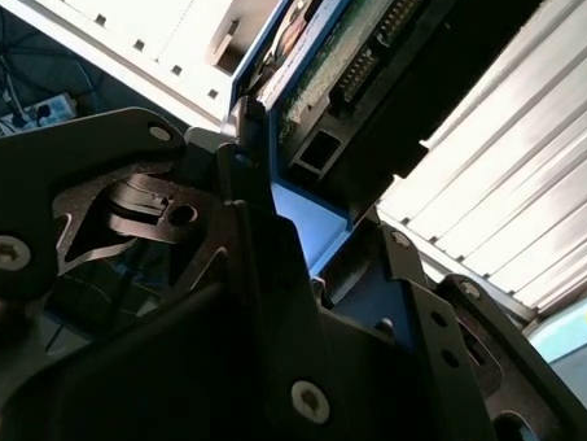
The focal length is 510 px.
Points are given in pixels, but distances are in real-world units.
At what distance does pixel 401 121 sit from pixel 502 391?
62mm

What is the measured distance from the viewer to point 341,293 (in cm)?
13.4

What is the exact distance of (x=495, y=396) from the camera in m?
0.108

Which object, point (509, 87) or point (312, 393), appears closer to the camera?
point (312, 393)

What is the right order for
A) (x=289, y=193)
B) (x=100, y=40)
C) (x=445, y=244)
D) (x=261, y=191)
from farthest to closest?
(x=445, y=244) → (x=100, y=40) → (x=289, y=193) → (x=261, y=191)

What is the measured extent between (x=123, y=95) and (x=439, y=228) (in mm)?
1036

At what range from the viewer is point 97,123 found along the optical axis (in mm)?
99

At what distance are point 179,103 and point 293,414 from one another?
0.443 metres

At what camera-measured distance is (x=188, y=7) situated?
425 millimetres

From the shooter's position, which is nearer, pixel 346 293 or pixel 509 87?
pixel 346 293

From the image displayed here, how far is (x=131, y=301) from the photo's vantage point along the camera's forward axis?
1.723 m

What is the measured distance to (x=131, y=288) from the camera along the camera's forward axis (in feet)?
5.531

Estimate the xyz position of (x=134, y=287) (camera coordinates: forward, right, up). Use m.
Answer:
(1.686, -0.531, -0.223)

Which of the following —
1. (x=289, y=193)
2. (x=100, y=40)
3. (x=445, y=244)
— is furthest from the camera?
(x=445, y=244)

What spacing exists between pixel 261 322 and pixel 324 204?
62 mm

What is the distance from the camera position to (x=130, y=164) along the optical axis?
0.319ft

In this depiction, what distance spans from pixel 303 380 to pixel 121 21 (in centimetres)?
43.8

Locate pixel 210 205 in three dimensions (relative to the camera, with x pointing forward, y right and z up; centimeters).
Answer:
(11.3, -1.8, 0.3)

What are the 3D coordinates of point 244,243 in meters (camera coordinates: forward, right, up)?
(0.089, -0.009, -0.004)

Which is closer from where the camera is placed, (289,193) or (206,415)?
(206,415)

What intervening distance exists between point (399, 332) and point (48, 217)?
67mm

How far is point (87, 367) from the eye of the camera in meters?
0.063

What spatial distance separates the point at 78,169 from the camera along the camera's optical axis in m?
0.087
